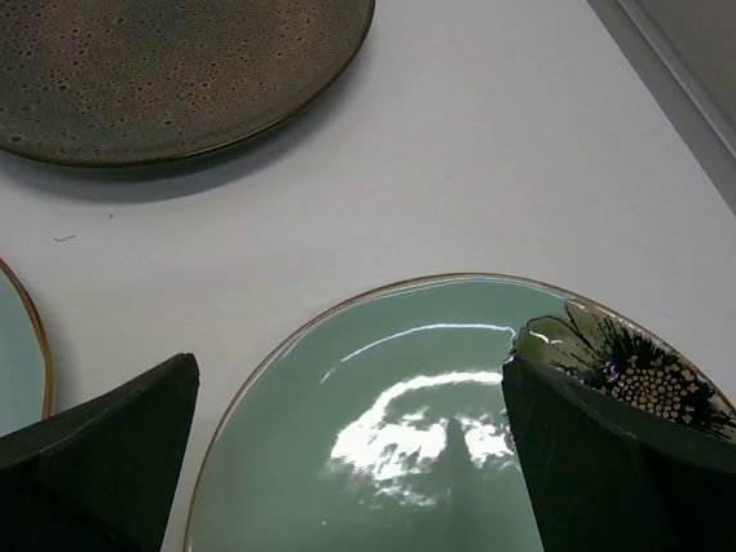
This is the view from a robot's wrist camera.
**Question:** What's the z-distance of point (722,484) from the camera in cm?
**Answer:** 6.2

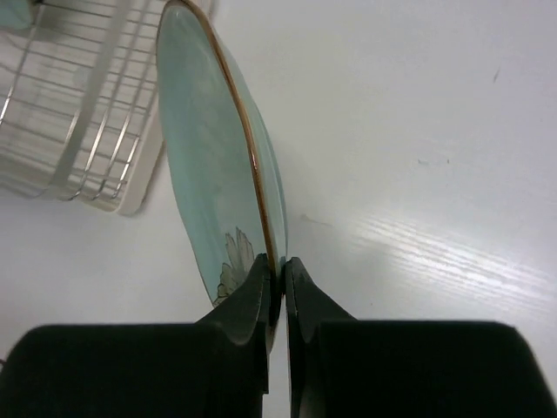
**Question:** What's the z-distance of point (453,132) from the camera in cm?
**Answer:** 32.1

